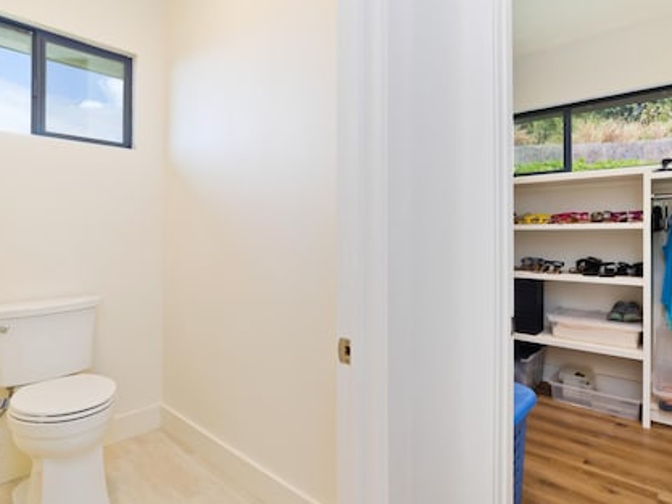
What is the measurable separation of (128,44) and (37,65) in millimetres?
439

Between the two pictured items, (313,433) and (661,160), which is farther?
(661,160)

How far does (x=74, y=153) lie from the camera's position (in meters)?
2.23

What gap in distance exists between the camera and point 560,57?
2.87 meters

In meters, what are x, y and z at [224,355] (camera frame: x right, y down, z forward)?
(-0.51, 0.49, 2.04)

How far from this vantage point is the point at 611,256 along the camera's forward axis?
274cm

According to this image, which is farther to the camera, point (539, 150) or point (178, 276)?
point (539, 150)

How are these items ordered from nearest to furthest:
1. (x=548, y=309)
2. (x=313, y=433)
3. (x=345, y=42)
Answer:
(x=345, y=42)
(x=313, y=433)
(x=548, y=309)

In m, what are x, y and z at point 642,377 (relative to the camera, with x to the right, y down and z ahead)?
(2.05, 0.84, 2.57)

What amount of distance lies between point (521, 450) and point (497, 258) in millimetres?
808

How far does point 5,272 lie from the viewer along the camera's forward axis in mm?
2057

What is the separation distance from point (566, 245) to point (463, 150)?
2461mm

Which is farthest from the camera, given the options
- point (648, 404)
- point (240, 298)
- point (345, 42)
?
point (648, 404)

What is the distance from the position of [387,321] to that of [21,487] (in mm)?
2062

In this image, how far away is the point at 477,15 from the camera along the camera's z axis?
0.96 meters

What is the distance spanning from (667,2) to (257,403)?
3.24 meters

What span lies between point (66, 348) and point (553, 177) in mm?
3001

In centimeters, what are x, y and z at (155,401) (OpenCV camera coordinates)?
(-102, 86, 253)

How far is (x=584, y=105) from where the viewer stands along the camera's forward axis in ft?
9.33

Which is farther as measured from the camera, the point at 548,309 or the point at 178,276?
the point at 548,309

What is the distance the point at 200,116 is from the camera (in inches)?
85.7

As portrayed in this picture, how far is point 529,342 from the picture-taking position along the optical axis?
2.95 m

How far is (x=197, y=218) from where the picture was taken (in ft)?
7.34
